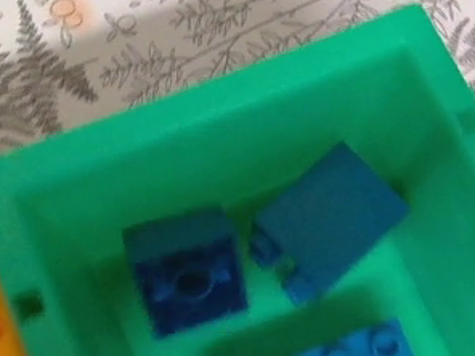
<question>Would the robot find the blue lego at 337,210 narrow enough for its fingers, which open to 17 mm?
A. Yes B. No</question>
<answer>B</answer>
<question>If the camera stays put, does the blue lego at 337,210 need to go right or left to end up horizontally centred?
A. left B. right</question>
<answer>A</answer>
